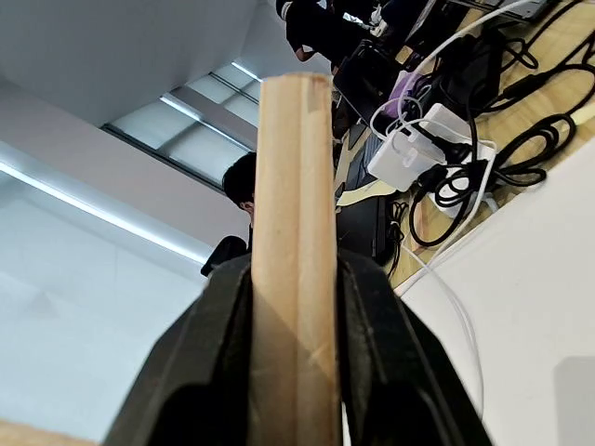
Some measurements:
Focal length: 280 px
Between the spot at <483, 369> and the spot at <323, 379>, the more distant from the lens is the spot at <483, 369>.
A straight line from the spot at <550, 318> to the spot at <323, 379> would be 23 centimetres long.
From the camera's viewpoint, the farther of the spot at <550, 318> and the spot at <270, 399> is the spot at <550, 318>.
